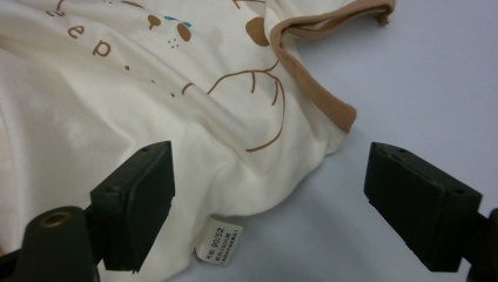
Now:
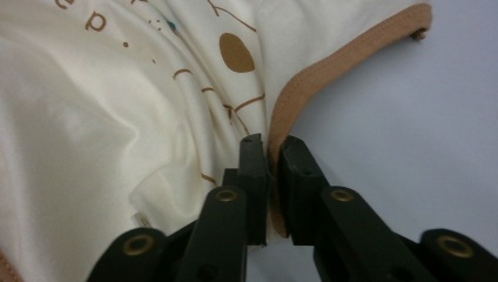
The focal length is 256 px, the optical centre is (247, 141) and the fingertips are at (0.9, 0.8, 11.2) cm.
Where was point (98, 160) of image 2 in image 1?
[95, 165]
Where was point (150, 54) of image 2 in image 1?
[150, 76]
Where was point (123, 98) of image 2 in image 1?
[125, 112]
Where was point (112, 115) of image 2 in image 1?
[111, 126]
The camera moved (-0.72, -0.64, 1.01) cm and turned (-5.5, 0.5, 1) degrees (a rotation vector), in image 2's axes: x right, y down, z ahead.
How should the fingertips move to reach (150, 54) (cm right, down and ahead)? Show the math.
Match in image 1: (150, 76)
Lens distortion: small
Corrected for the turn = (150, 76) rotated by (5.5, -0.5, -1) degrees = (143, 51)
Shift in x = 143 - 150 = -7 px, too small to triangulate
Estimated depth ≈ 13.6 cm
Right of the camera = (x - centre x) · depth / focal length = (150 - 247) · 13.6 / 256 = -5.2 cm
Down from the camera = (y - centre y) · depth / focal length = (54 - 141) · 13.6 / 256 = -4.6 cm
From the fingertips = (right, down, depth) - fingertips = (-5.2, -4.6, 13.6) - (0.9, 0.8, 11.2) = (-6.1, -5.4, 2.4) cm
Between the fingers? no
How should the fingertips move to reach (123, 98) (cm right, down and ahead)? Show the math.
Match in image 1: (125, 112)
Lens distortion: small
Corrected for the turn = (125, 112) rotated by (5.5, -0.5, -1) degrees = (120, 89)
Shift in y = 89 - 98 = -9 px, too small to triangulate
Estimated depth ≈ 12.9 cm
Right of the camera = (x - centre x) · depth / focal length = (123 - 247) · 12.9 / 256 = -6.2 cm
Down from the camera = (y - centre y) · depth / focal length = (98 - 141) · 12.9 / 256 = -2.2 cm
From the fingertips = (right, down, depth) - fingertips = (-6.2, -2.2, 12.9) - (0.9, 0.8, 11.2) = (-7.1, -3.0, 1.7) cm
Between the fingers? no
